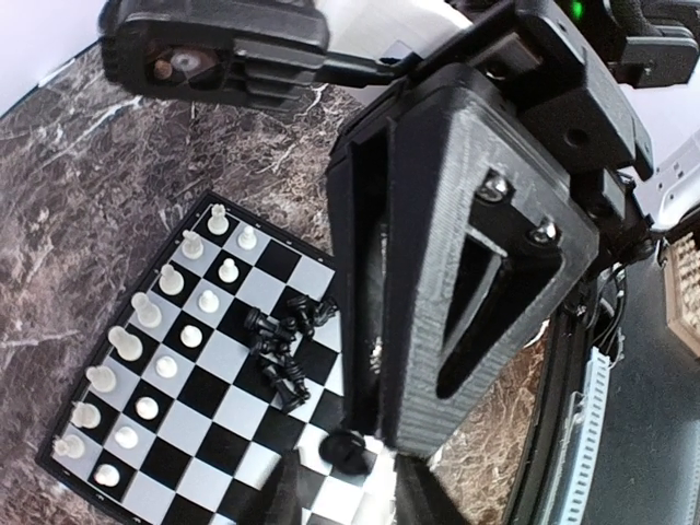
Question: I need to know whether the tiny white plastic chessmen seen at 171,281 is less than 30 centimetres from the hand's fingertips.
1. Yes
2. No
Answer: 1.

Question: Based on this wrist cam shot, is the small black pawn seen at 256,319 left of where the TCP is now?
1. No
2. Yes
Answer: 2.

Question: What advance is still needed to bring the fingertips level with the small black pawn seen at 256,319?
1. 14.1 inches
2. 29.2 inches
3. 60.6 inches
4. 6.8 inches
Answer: 4.

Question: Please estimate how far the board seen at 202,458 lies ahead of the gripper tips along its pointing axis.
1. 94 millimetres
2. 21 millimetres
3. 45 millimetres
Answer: 1.

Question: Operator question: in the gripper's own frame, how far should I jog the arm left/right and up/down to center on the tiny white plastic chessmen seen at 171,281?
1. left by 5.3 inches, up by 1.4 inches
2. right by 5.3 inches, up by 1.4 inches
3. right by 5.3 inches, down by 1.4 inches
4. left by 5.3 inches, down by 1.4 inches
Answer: 4.

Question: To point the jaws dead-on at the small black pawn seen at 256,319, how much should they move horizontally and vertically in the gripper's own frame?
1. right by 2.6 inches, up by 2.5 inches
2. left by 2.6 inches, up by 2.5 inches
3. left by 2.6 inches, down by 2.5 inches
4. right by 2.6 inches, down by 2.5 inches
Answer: 3.

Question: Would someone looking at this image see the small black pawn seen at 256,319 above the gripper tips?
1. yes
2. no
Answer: 1.

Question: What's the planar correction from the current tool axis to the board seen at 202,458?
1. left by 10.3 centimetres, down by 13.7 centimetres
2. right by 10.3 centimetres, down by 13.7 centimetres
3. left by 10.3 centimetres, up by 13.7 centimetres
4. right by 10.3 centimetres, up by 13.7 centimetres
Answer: 1.

